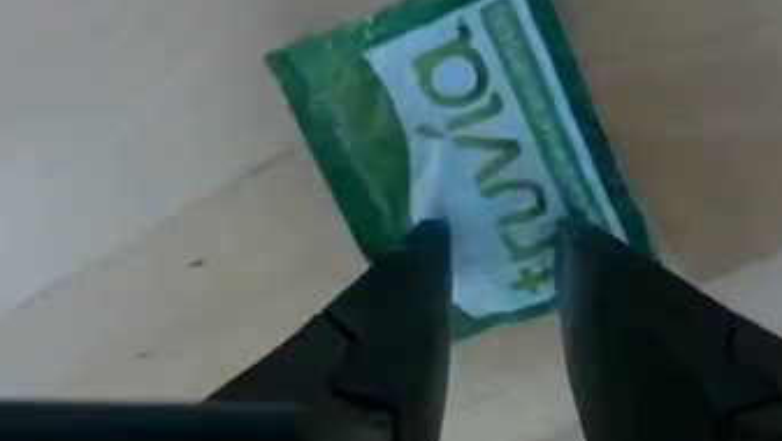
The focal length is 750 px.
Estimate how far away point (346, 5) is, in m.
0.088
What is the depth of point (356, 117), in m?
0.091
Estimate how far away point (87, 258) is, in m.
0.107
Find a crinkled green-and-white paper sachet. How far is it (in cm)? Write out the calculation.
Pixel: (439, 100)
Edges: (399, 4), (537, 313)
Apparent size = sqrt((537 - 399)^2 + (313 - 4)^2) = 338 px
Real size: about 4.2 cm
Depth = focal length * real size / apparent size = 750 * 4.2 / 338 = 9.3 cm
